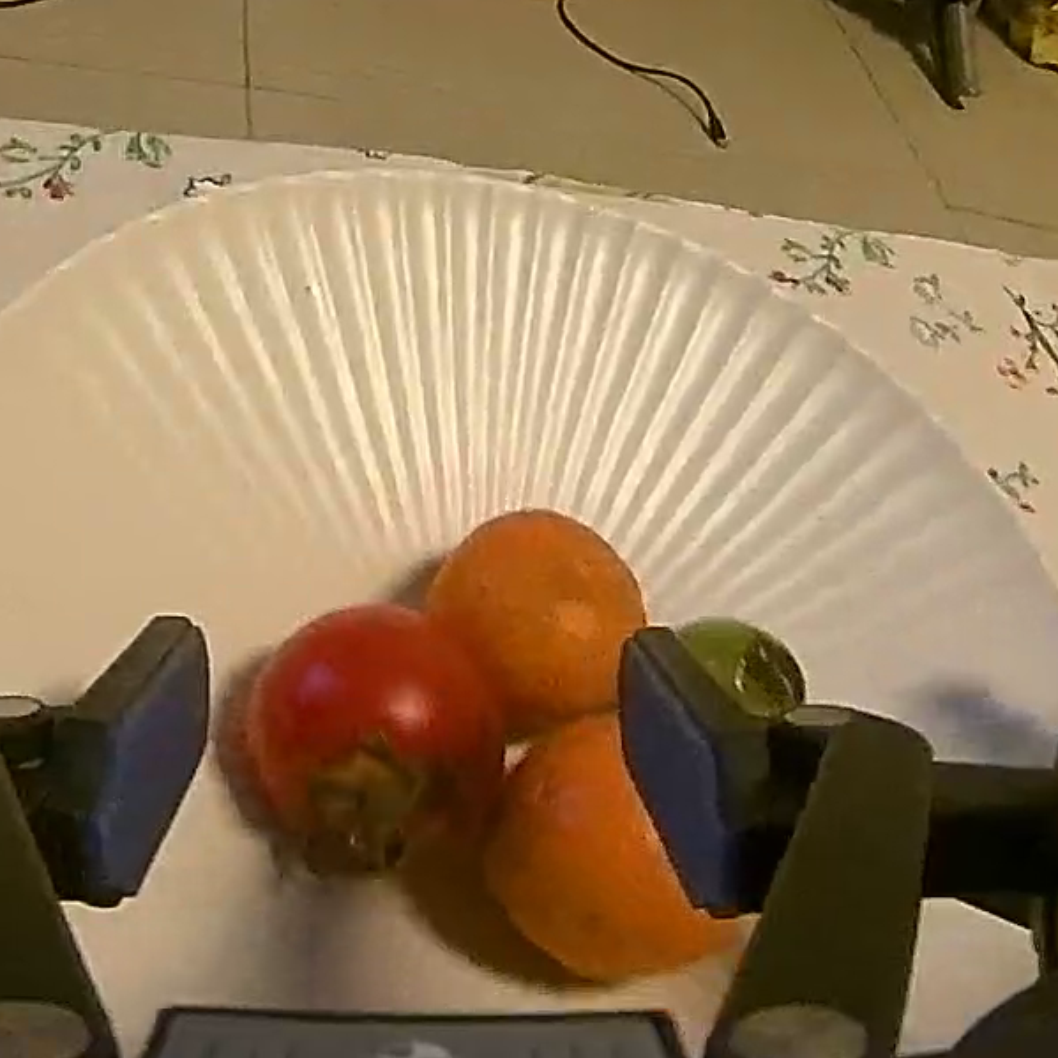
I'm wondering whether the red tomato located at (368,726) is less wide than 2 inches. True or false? True
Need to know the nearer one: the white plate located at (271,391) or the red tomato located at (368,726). The red tomato
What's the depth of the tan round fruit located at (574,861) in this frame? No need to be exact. 7 inches
